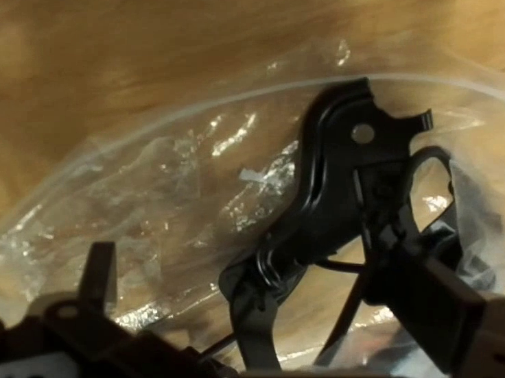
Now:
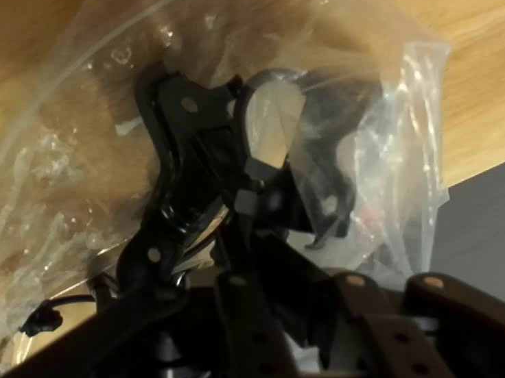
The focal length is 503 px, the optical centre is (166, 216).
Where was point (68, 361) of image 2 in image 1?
on the gripper
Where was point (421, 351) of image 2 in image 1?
on the gripper
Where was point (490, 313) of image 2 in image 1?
on the gripper
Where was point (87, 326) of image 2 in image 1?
on the gripper
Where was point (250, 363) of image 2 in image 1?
on the gripper
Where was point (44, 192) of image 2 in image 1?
hidden
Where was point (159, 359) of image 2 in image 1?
on the gripper
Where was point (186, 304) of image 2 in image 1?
on the gripper
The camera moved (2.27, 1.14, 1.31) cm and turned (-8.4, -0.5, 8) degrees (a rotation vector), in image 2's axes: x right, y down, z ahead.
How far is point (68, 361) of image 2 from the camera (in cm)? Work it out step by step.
Match in image 1: it moves with the camera, so can't triangulate
Estimated depth ≈ 9.6 cm
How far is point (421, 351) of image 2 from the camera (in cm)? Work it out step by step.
Match in image 1: it moves with the camera, so can't triangulate
Estimated depth ≈ 9.2 cm
